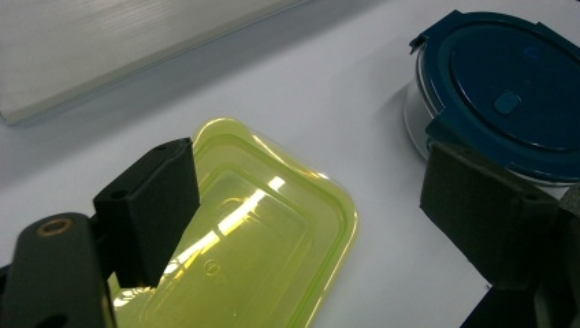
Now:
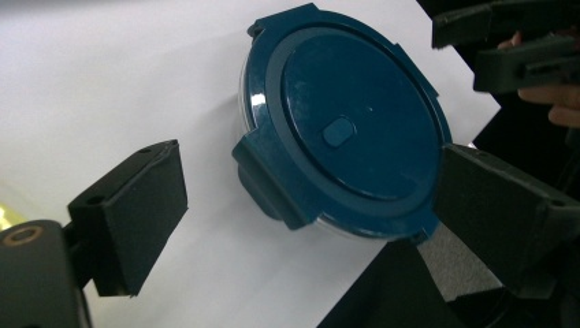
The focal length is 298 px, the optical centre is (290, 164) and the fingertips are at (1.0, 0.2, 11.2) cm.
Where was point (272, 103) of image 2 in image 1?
[449, 89]
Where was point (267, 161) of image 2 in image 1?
[458, 130]
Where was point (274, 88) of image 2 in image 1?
[446, 78]
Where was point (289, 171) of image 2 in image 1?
[476, 135]
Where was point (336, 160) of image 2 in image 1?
[509, 124]
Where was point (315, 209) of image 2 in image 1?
[503, 160]
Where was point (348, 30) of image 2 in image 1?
[491, 23]
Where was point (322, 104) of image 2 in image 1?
[487, 84]
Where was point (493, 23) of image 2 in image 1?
out of view
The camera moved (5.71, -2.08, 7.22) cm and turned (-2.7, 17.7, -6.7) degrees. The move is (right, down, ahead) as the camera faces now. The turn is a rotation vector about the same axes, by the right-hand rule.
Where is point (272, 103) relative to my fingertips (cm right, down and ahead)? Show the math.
Same point in image 1: (449, 89)
Lens distortion: small
Corrected for the turn = (449, 89) rotated by (2.7, -17.7, 6.7) degrees = (353, 95)
Parallax in x = 353 - 272 = 81 px
Pixels from centre = 353 - 290 = 63 px
Depth = (focal length × move right - pixels from centre × move ahead) / parallax = (298 × 5.71 - 63 × 7.22) / 81 = (1701.58 - 454.86) / 81 = 1246.72 / 81 = 15.4 cm
Right of the camera = (x - centre x) × depth / focal length = (272 - 290) × 15.4 / 298 = -0.9 cm
Down from the camera = (y - centre y) × depth / focal length = (103 - 164) × 15.4 / 298 = -3.2 cm
Offset = (right, down, depth) - fingertips = (-0.9, -3.2, 15.4) - (1.0, 0.2, 11.2) = (-1.9, -3.4, 4.2) cm
Between the fingers? no
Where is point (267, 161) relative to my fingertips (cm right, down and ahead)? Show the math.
Same point in image 1: (458, 130)
Lens distortion: small
Corrected for the turn = (458, 130) rotated by (2.7, -17.7, 6.7) degrees = (356, 133)
Parallax in x = 356 - 267 = 89 px
Pixels from centre = 356 - 290 = 66 px
Depth = (focal length × move right - pixels from centre × move ahead) / parallax = (298 × 5.71 - 66 × 7.22) / 89 = (1701.58 - 476.52) / 89 = 1225.06 / 89 = 13.8 cm
Right of the camera = (x - centre x) × depth / focal length = (267 - 290) × 13.8 / 298 = -1.1 cm
Down from the camera = (y - centre y) × depth / focal length = (161 - 164) × 13.8 / 298 = -0.1 cm
Offset = (right, down, depth) - fingertips = (-1.1, -0.1, 13.8) - (1.0, 0.2, 11.2) = (-2.1, -0.3, 2.6) cm
Between the fingers? no
